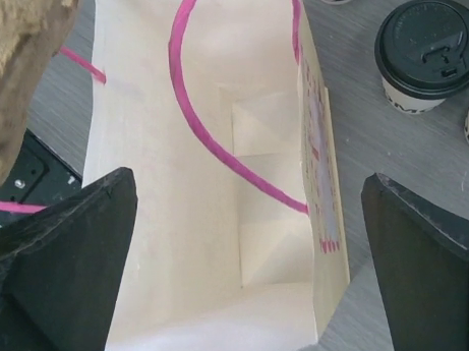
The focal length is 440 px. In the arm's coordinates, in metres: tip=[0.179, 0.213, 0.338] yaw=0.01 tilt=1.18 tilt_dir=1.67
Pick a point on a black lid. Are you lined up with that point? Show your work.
Black lid: at (431, 38)
Spot straight below the gripper: (317, 234)
Offset right in the picture ≈ 0.110 m
Offset up in the picture ≈ 0.151 m
Picture right, in the arm's axes = (cos(yaw), sin(yaw)) = (cos(0.01), sin(0.01)) = (1.000, 0.010)
Picture up, in the arm's axes = (-sin(yaw), cos(yaw)) = (-0.010, 1.000)
Move = offset right × picture right + offset up × picture up = 0.110 × (1.000, 0.010) + 0.151 × (-0.010, 1.000) = (0.108, 0.152) m
New position = tip + move = (0.179, 0.213) + (0.108, 0.152) = (0.287, 0.365) m
Distance to move = √(0.108² + 0.152²) = 0.186 m
Lined up (within 0.02 m)? 0.186 ≥ 0.02, so no
